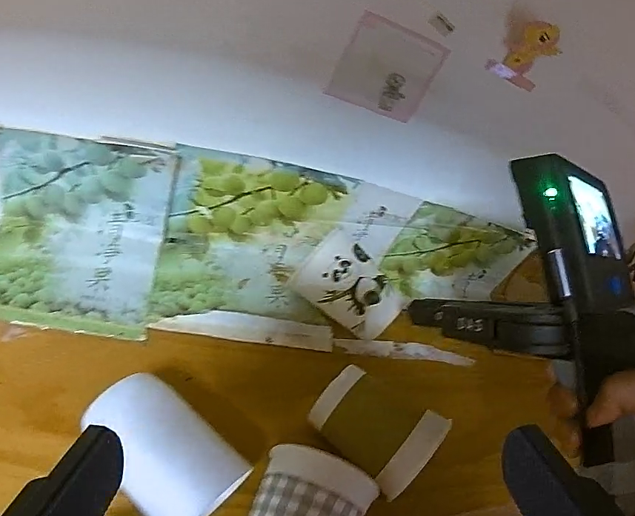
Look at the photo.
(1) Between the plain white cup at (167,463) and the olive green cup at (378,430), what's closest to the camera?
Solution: the plain white cup
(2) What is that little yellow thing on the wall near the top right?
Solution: A yellow cartoon character sticker
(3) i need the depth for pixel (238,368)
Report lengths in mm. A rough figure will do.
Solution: around 328 mm
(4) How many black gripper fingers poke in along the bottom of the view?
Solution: There are two black gripper fingers.
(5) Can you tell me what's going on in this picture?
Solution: Several paper cups lie on a wooden surface in front of leafy green printed sheets, while a hand at the right holds a black device with a lit screen.
